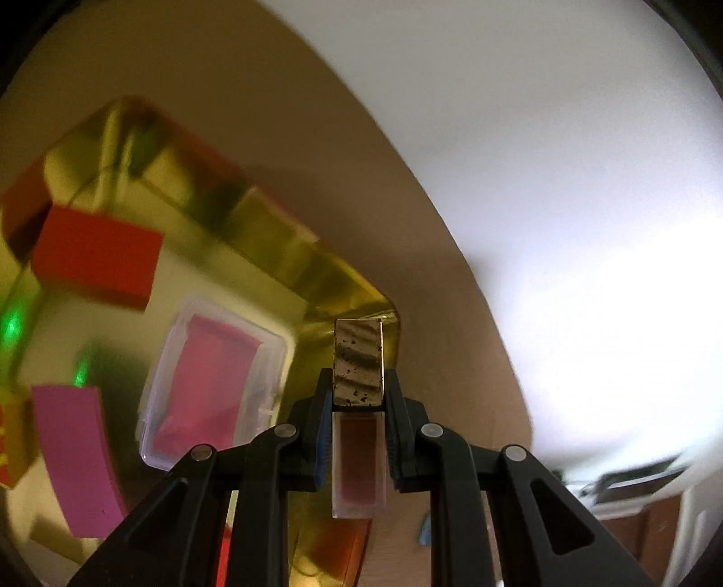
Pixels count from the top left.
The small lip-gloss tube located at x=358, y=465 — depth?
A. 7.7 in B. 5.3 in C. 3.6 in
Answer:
C
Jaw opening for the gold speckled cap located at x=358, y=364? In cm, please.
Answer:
2.0 cm.
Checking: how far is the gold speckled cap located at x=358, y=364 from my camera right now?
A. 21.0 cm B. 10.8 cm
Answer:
B
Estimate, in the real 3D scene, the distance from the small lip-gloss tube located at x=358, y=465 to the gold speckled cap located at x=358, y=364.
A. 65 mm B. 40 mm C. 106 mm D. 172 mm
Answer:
B
